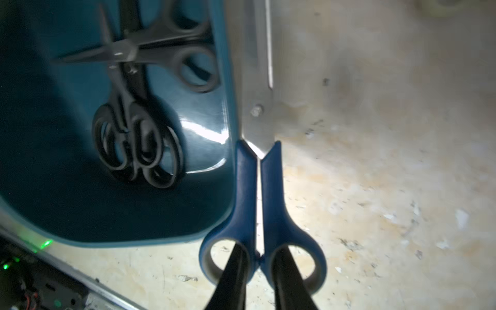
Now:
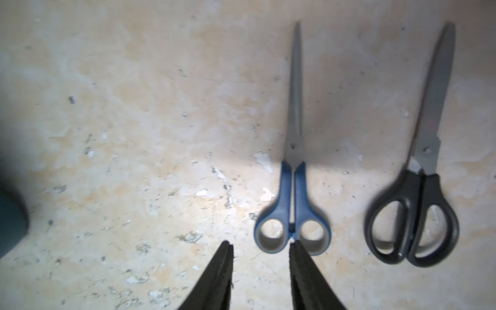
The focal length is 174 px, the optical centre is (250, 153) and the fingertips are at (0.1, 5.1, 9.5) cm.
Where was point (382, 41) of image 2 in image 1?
out of view
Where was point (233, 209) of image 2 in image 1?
[406, 240]
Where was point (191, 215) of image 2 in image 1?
[367, 229]
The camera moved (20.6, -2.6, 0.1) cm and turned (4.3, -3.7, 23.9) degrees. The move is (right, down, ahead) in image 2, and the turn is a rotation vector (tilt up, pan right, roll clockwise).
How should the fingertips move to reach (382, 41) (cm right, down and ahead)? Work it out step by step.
Same point in image 1: out of view, so can't triangulate
Depth ≈ 12.3 cm
Right of the camera ≈ 9.4 cm
Down from the camera ≈ -7.4 cm
From the fingertips = (right, down, depth) − fingertips = (9.4, -7.4, 12.3) − (0.1, 5.1, 9.5) = (9.3, -12.5, 2.8) cm
Between the fingers? no
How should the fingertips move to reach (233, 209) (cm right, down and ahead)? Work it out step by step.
Same point in image 1: (406, 240)
Lens distortion: small
Without the rotation = (406, 240) rotated by (-4.3, 3.7, -23.9) degrees = (460, 182)
Parallax in x = 460 − 233 = 227 px
Pixels from centre = 460 − 250 = 210 px
Depth = (focal length × move right − pixels from centre × move ahead) / parallax = (174 × 20.6 − 210 × 0.1) / 227 = (3584.4 − 21) / 227 = 3563.4 / 227 = 15.7 cm
Right of the camera ≈ -1.5 cm
Down from the camera ≈ 4.7 cm
From the fingertips = (right, down, depth) − fingertips = (-1.5, 4.7, 15.7) − (0.1, 5.1, 9.5) = (-1.6, -0.4, 6.2) cm
Between the fingers? no
